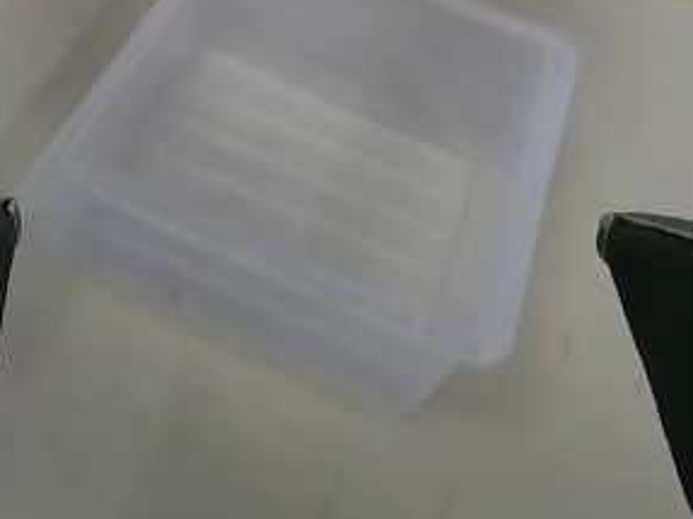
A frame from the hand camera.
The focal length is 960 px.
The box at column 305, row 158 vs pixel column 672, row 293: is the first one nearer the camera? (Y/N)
N

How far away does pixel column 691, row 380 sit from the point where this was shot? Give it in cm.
9.3 centimetres

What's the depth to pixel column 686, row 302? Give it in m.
0.093 metres

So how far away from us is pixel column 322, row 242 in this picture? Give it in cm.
23.5 centimetres

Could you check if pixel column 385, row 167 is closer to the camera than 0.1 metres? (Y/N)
N

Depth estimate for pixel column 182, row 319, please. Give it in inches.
8.4 inches

